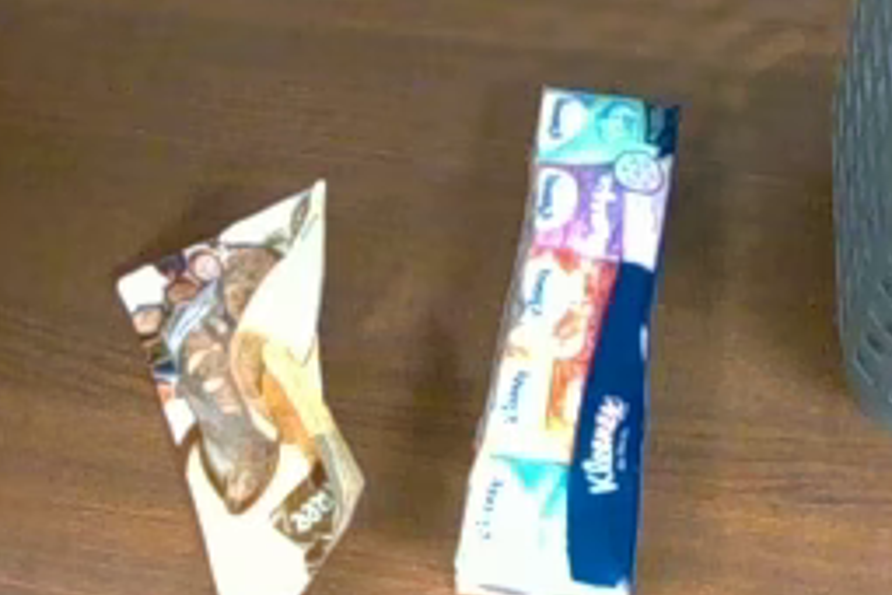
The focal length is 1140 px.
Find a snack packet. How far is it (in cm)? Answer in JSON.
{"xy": [222, 302], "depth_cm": 54.2}
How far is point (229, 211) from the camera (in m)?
0.647
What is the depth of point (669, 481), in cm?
54.6
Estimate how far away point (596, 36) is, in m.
0.703
